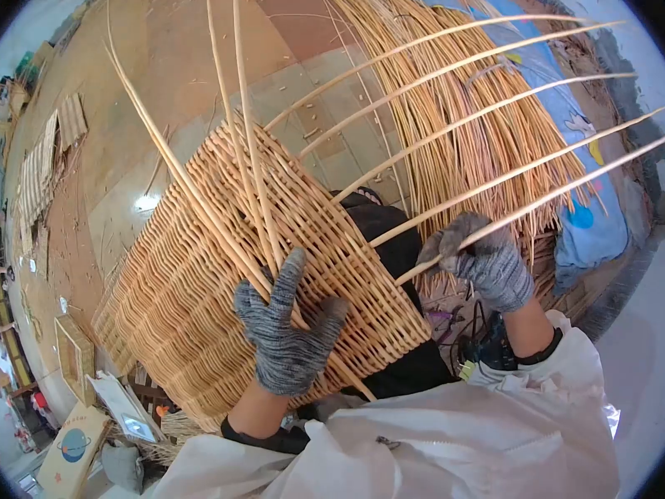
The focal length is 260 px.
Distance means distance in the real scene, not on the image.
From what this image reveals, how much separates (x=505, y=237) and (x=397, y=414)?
0.207 m

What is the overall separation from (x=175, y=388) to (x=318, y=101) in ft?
2.707

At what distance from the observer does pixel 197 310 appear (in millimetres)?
300

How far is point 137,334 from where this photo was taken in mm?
344

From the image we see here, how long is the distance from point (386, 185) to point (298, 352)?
0.592 meters

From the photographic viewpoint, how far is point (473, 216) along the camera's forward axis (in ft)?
0.690

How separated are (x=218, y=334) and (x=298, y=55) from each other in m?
0.863

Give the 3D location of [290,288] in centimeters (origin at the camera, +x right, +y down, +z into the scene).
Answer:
(-3.6, 3.3, 21.4)

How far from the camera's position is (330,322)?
23.4 centimetres

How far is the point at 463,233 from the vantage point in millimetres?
212

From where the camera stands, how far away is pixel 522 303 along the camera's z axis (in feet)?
0.659

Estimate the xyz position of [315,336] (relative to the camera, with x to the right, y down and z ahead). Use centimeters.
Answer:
(-1.5, 8.1, 22.9)

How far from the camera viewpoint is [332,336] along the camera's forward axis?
23.0cm

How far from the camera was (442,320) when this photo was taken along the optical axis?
695 millimetres

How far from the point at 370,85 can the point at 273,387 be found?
2.682 ft

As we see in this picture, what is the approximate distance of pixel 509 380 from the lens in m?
0.229

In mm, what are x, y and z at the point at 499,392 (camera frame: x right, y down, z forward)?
(211, 176, 232)
